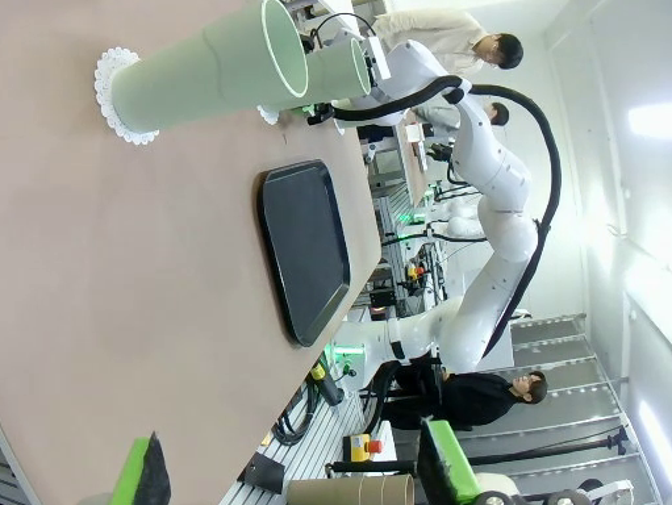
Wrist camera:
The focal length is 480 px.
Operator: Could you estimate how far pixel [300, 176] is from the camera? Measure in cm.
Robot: 79
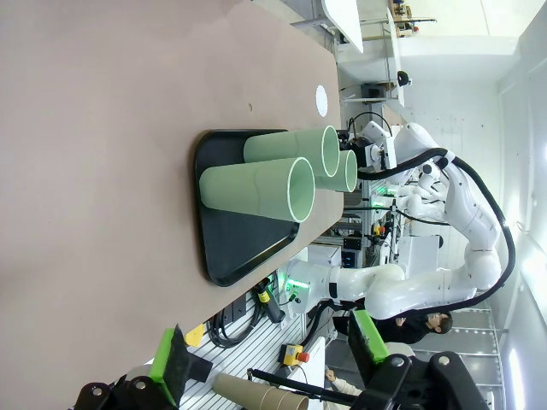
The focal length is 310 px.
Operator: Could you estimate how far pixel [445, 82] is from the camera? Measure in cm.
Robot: 409
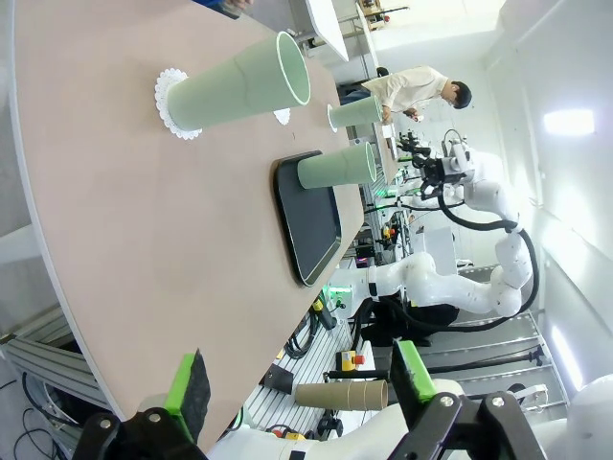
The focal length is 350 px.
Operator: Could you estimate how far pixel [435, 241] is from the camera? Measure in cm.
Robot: 280
